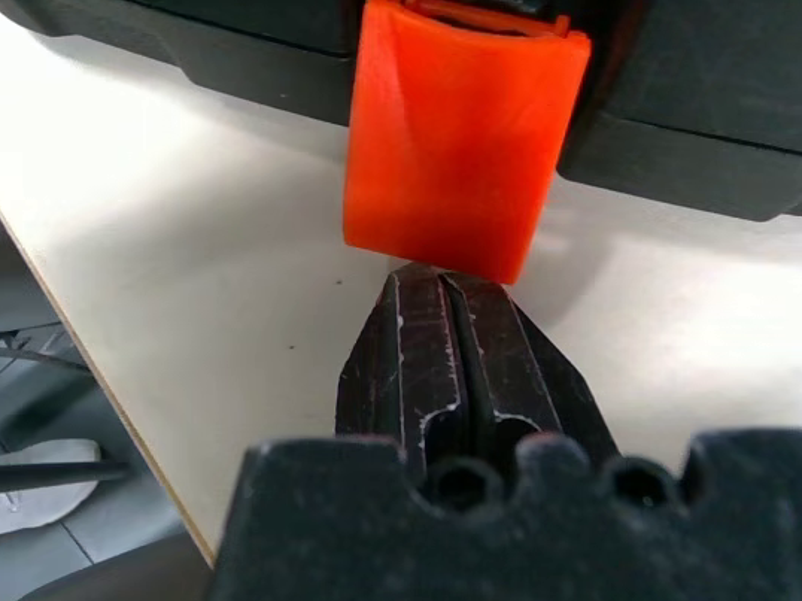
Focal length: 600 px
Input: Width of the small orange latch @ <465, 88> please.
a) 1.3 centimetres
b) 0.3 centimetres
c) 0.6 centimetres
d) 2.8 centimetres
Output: d)
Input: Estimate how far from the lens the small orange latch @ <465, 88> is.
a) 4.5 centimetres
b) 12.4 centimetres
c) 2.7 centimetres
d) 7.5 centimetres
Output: d)
